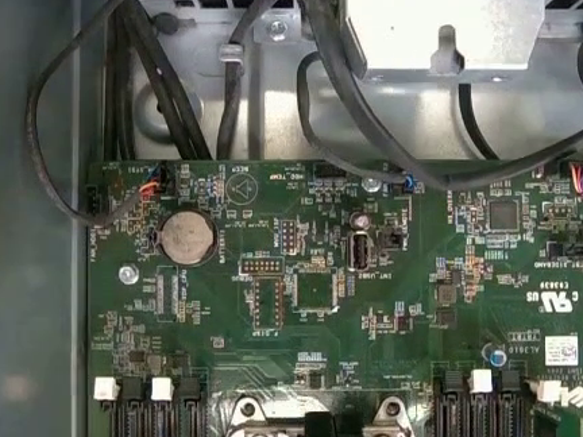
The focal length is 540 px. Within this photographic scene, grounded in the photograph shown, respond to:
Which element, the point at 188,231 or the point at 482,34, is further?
the point at 188,231

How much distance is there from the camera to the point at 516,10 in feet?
0.421

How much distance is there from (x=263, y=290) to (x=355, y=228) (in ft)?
0.141

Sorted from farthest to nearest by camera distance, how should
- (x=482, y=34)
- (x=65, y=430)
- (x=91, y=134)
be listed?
1. (x=91, y=134)
2. (x=65, y=430)
3. (x=482, y=34)

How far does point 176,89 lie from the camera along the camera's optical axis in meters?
0.219

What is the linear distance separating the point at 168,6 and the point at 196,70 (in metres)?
0.028

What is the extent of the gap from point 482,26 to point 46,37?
14.2cm

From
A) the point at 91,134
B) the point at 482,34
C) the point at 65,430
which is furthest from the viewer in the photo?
the point at 91,134

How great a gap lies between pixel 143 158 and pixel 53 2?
0.067m

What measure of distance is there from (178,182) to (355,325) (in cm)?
8.8

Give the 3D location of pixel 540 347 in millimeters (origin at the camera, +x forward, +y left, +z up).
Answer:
(205, -97, -50)

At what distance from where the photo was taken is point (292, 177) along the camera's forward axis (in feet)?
0.689

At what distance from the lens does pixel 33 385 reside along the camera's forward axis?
0.564 feet

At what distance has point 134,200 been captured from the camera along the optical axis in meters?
0.193

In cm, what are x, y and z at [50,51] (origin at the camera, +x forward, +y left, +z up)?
(18.7, 8.3, 5.8)

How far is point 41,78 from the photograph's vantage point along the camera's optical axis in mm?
173

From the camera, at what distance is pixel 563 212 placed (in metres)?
0.207

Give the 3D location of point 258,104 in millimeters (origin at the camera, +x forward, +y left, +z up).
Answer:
(226, 14, 48)

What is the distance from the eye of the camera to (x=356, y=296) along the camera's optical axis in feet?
0.679

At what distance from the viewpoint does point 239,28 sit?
0.220 m

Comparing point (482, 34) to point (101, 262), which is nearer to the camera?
point (482, 34)

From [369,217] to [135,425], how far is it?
0.118 meters

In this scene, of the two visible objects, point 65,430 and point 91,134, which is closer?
point 65,430
